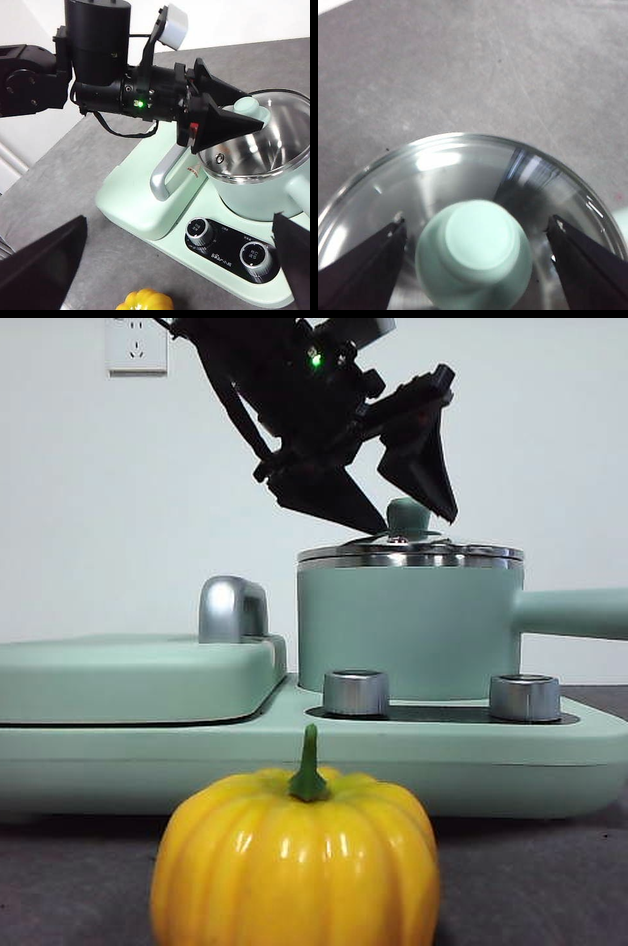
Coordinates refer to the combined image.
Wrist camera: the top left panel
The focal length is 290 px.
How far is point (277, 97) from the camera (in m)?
0.383
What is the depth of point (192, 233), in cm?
38.5
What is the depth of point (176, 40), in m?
0.291
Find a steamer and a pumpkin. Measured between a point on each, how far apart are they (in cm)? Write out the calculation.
Steamer: pixel (271, 181), depth ~ 31.5 cm
Pumpkin: pixel (145, 301), depth ~ 37.5 cm
Offset across the image ~ 21.4 cm
Depth offset = 37.5 - 31.5 = 6.0 cm
Total distance = sqrt(offset across the image**2 + depth offset**2) = sqrt(21.4**2 + 6.0**2) = 22.2 cm
